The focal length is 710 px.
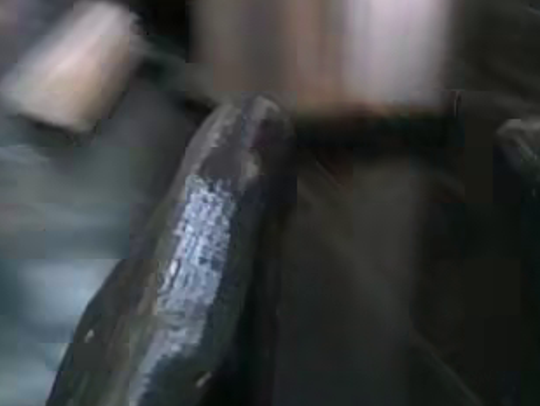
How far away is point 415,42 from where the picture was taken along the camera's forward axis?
0.281 meters

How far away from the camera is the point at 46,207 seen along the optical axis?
0.247 metres

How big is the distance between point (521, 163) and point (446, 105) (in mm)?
230

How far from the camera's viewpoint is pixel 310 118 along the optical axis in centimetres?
29.1

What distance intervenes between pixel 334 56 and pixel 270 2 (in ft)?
0.114

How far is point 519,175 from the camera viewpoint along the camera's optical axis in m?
0.084

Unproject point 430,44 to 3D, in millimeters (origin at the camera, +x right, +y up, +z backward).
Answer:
(67, 66, -283)

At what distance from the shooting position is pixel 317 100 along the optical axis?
287 millimetres

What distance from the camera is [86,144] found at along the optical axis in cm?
28.4

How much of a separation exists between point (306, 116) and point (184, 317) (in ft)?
0.775

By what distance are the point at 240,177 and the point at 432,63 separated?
23.5 cm

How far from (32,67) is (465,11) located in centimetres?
20.9

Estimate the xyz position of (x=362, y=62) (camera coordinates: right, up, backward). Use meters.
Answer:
(0.038, 0.058, -0.282)

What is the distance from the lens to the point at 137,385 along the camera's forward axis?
5.6cm

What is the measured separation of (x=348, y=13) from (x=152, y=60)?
0.119 meters

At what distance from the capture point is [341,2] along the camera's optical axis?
266mm

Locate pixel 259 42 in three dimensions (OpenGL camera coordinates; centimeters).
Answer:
(-0.5, 6.5, -27.7)

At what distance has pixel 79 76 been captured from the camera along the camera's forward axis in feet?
0.951
